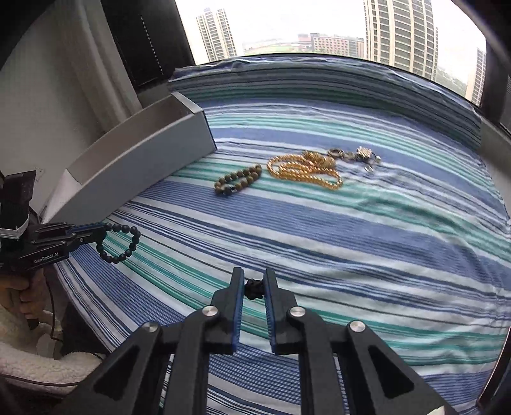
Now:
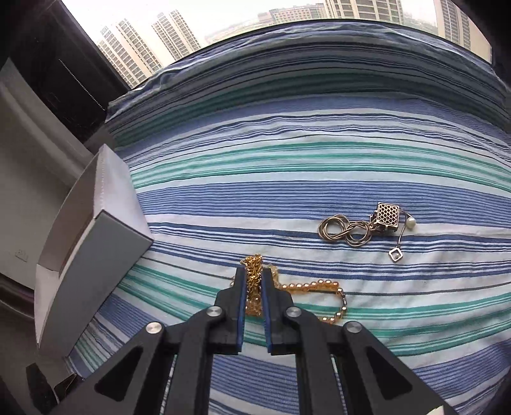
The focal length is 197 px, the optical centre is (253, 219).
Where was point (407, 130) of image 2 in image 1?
[386, 129]
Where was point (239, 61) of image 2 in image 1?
[292, 70]
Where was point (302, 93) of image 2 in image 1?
[326, 100]
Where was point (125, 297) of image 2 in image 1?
[179, 179]
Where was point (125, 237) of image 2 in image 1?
[203, 136]
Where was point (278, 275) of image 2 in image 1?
[304, 165]
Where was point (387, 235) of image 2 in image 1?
[363, 161]
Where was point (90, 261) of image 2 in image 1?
[169, 142]
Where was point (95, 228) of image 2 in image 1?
[191, 119]
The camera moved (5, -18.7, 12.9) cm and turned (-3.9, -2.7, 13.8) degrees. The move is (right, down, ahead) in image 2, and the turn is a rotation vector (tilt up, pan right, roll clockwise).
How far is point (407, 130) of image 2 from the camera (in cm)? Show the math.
In image 1: (386, 129)
Lens distortion: too large to triangulate
Depth ≈ 19.5 cm
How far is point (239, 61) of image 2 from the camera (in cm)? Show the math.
In image 1: (292, 70)
Lens distortion: too large to triangulate
Depth ≈ 28.2 cm
